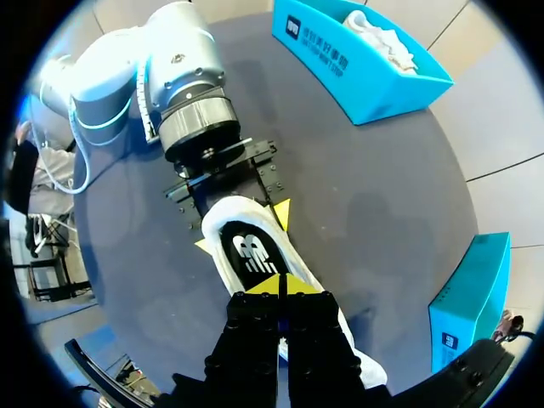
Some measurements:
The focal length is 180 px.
So how far away from us is the spot at pixel (145, 276) in this picture?

That's 8.3 inches.

farther from camera: the spot at pixel (184, 168) or the black insole at (249, 252)?

The black insole at (249, 252) is further away.

depth from camera for the spot at pixel (238, 90)

Depth: 10.6 inches.

